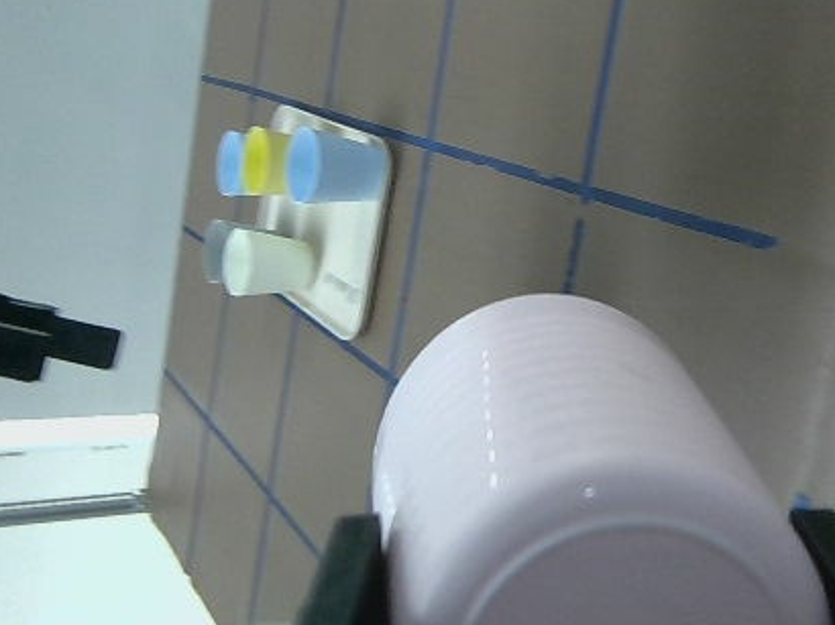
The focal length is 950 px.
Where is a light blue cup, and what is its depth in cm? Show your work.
Pixel: (332, 167)
Endpoints: (288, 164), (385, 164)
Size in the image = 385 − 288 = 97 px
True size ≈ 9.9 cm
Distance from the camera = focal length × true size ÷ size in the image = 950 × 9.9 ÷ 97 = 97.0 cm
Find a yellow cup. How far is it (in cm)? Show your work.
Pixel: (263, 145)
Endpoints: (262, 193), (267, 128)
Size in the image = √((267 − 262)² + (193 − 128)²) = 65 px
True size ≈ 7.2 cm
Distance from the camera = focal length × true size ÷ size in the image = 950 × 7.2 ÷ 65 = 105.2 cm
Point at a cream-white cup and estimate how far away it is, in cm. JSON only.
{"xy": [589, 544], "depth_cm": 11.1}
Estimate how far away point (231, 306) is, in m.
1.313
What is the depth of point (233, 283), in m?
1.080
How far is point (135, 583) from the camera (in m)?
1.516
